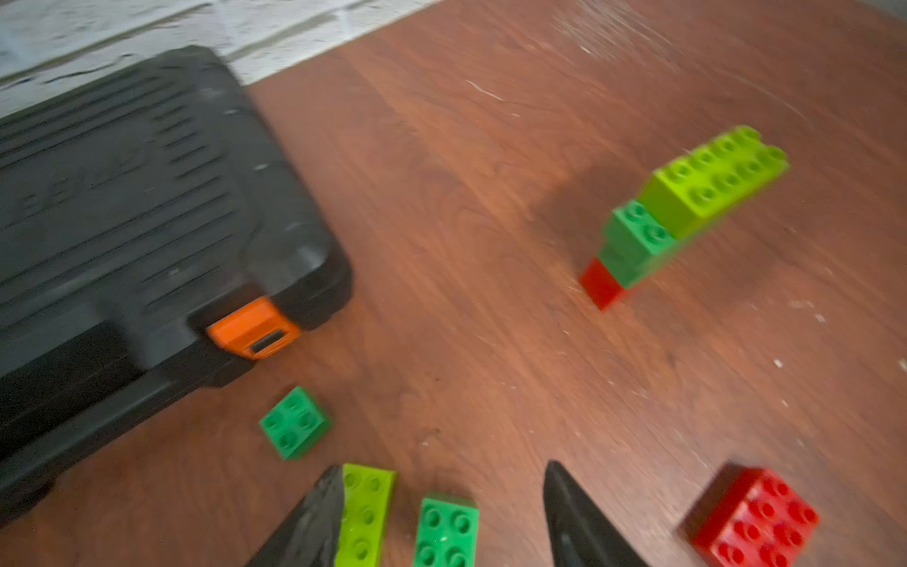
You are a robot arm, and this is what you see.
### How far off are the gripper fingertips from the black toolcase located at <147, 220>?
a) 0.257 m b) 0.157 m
a

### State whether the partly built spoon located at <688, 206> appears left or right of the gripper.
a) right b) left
a

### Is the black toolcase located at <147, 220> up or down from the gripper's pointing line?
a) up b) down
a

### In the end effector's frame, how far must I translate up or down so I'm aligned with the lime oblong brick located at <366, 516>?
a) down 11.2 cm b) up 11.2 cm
a

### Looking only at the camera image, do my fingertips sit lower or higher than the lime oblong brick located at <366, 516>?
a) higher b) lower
a

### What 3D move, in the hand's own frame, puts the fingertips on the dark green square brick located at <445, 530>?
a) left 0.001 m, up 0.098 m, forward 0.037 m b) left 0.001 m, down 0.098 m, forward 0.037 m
b

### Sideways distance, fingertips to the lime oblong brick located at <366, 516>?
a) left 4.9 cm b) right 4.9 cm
a

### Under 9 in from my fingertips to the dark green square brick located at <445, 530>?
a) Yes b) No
a

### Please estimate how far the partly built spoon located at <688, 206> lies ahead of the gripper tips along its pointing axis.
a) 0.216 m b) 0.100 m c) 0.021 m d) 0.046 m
b

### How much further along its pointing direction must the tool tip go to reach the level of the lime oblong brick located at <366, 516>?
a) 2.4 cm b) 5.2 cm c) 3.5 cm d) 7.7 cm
b

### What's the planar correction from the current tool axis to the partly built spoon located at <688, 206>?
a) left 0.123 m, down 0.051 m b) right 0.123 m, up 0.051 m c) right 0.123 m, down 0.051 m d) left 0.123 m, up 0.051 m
b

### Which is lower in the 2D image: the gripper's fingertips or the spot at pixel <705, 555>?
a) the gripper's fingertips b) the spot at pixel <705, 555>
b

